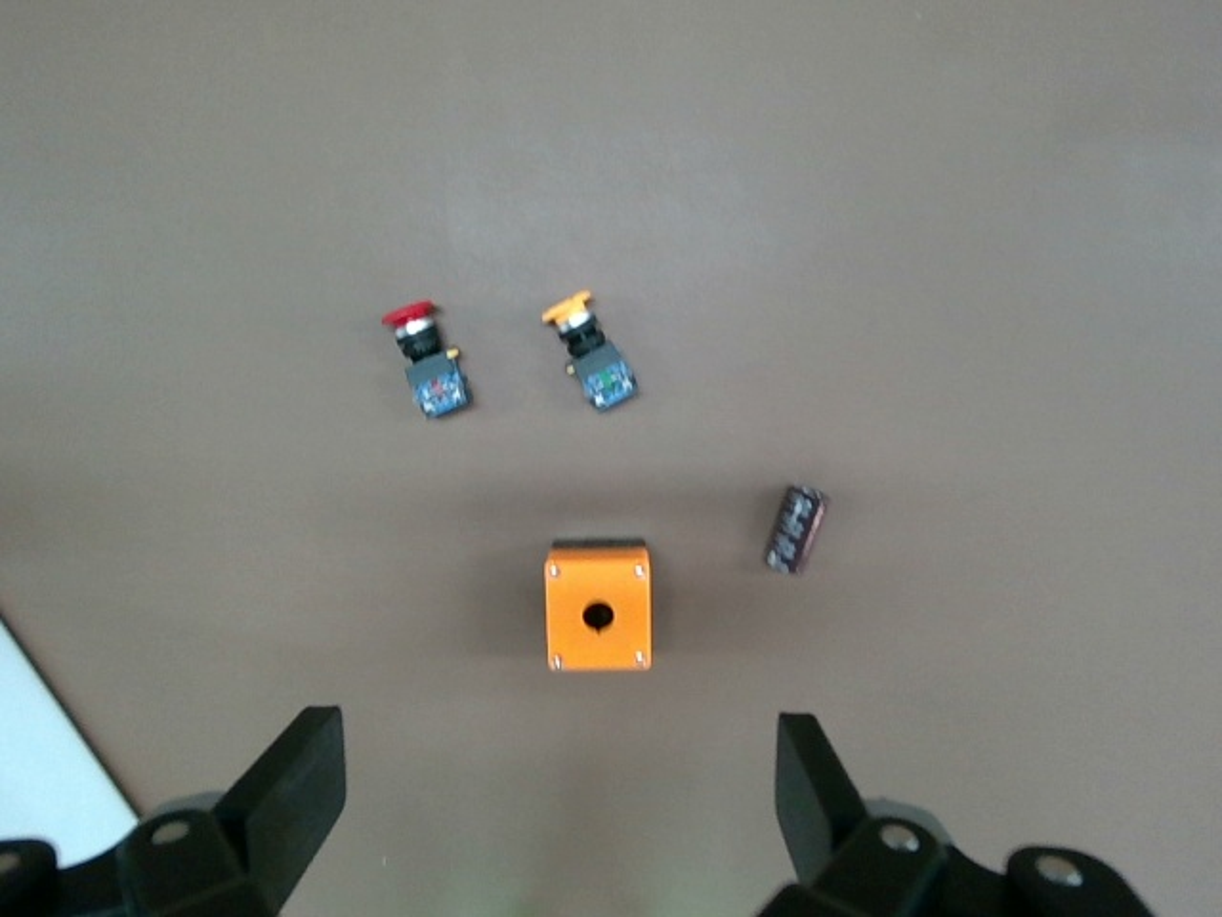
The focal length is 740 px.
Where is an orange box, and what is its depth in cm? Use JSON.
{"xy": [596, 581], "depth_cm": 50.8}
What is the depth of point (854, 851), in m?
0.10
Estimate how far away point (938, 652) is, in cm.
58.3
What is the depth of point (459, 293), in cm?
53.7
